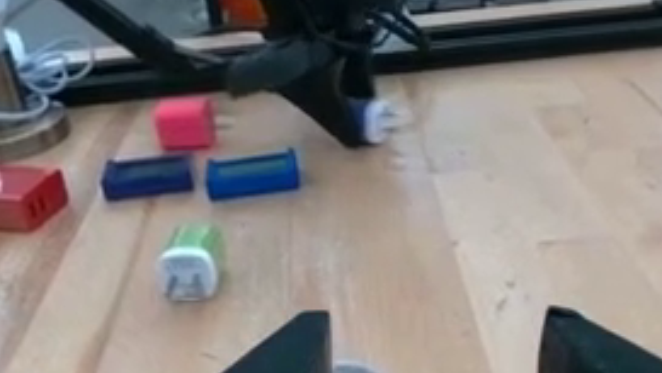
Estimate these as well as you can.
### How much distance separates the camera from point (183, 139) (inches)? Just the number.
23.8

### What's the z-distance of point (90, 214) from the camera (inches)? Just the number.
21.0

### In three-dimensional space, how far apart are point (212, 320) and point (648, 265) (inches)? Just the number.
9.2

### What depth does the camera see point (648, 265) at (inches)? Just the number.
16.3

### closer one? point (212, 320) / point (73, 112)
point (212, 320)

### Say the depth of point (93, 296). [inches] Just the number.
17.4

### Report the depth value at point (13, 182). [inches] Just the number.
20.7

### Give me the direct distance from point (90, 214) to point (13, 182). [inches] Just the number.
2.1

